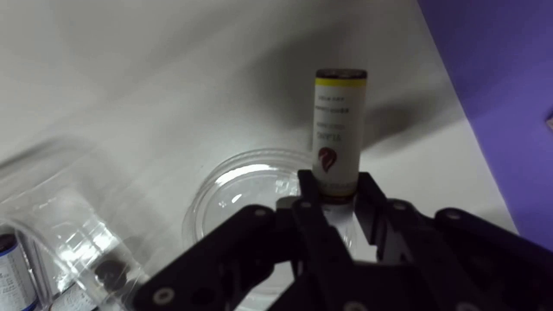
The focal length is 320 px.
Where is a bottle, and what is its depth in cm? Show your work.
Location: (339, 134)
Opposite edges: (312, 130), (362, 133)
Apparent size = √((362 − 312)² + (133 − 130)²) = 50 px
Real size ≈ 2.3 cm
Depth = focal length × real size / apparent size = 320 × 2.3 / 50 = 14.7 cm
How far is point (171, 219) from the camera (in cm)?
23.4
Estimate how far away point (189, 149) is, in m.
0.215
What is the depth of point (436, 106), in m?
0.198
